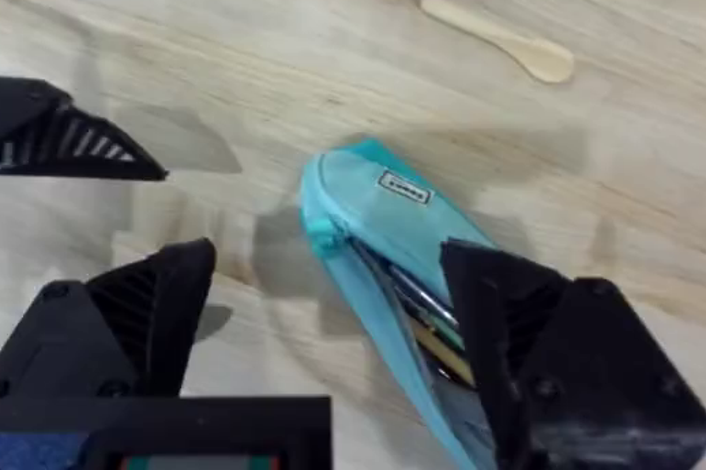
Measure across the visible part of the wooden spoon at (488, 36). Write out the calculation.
Actual span ≈ 10.9 cm
Edge pixels: (420, 8), (572, 72)
Span in pixels = √((572 - 420)² + (72 - 8)²) = 165 px
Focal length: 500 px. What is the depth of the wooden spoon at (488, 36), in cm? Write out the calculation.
Depth = focal length · actual span / span in pixels = 500 · 10.9 / 165 = 33.0 cm
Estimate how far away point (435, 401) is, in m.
0.280
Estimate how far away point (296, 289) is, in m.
0.361
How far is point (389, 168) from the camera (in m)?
0.322
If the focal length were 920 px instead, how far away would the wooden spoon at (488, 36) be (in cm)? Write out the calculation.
Depth = focal length · actual span / span in pixels = 920 · 10.9 / 165 = 60.8 cm
